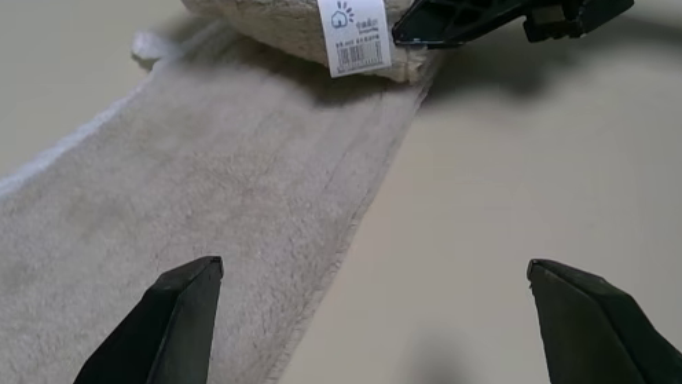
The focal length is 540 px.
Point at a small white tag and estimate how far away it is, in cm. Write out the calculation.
Position in the image: (352, 29)
Edge pixels: (323, 37), (386, 25)
Apparent size = √((386 − 323)² + (37 − 25)²) = 64 px
Actual size ≈ 2.8 cm
Distance = focal length × actual size / apparent size = 540 × 2.8 / 64 = 23.6 cm
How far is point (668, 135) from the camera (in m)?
0.26
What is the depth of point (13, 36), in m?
0.29
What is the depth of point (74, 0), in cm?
32.2
